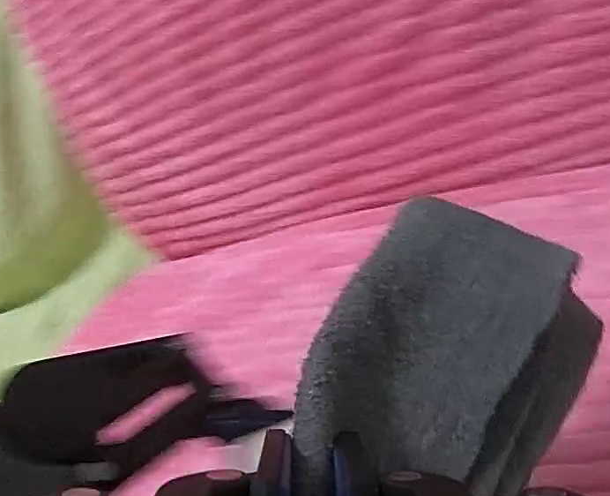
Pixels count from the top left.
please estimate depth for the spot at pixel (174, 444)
About 0.203 m
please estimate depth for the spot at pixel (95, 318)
About 0.591 m
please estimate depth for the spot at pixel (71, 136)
About 0.624 m
